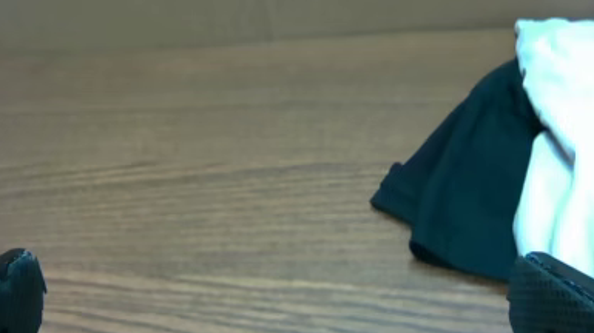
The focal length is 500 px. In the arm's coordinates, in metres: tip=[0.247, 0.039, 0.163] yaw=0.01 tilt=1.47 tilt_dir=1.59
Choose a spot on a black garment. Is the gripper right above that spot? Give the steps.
Black garment: at (449, 191)
Where the gripper would land: below the picture
Gap right in the picture ~ 0.098 m
Gap up in the picture ~ 0.194 m
Picture right, in the arm's axes = (cos(yaw), sin(yaw)) = (cos(0.01), sin(0.01)) = (1.000, 0.010)
Picture up, in the arm's axes = (-sin(yaw), cos(yaw)) = (-0.010, 1.000)
Move = gap right * picture right + gap up * picture up = 0.098 * (1.000, 0.010) + 0.194 * (-0.010, 1.000) = (0.096, 0.195) m
New position = tip + move = (0.247, 0.039) + (0.096, 0.195) = (0.343, 0.234) m
Length of the move = sqrt(0.096**2 + 0.195**2) = 0.217 m
Lined up (within 0.02 m)? 0.217 >= 0.02, so no
